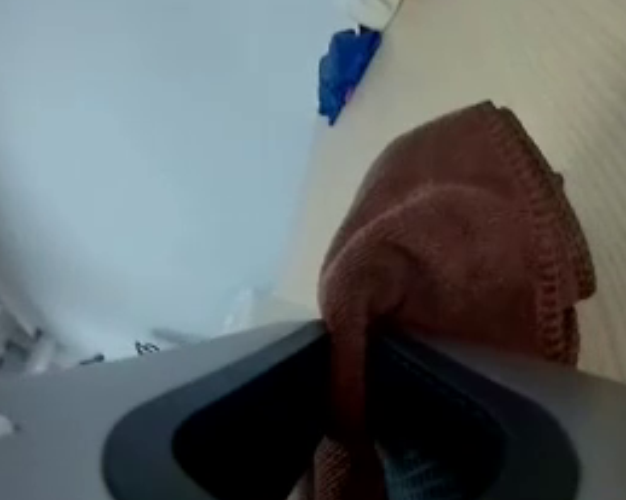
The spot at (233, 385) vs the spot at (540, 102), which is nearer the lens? The spot at (233, 385).
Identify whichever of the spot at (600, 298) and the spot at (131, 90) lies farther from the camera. The spot at (131, 90) is the farther one.
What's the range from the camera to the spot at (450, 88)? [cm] 25.9 cm or so.
